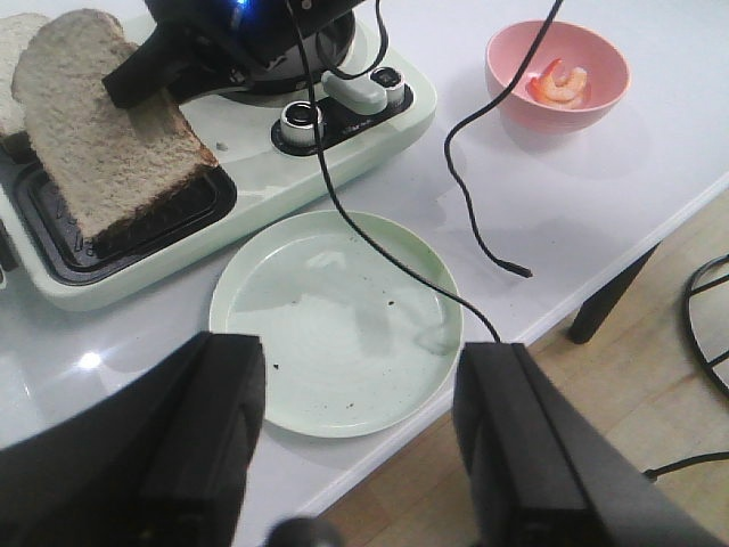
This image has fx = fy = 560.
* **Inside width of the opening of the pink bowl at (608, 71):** 12.8 cm
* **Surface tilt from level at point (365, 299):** 1 degree
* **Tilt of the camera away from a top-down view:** 31 degrees
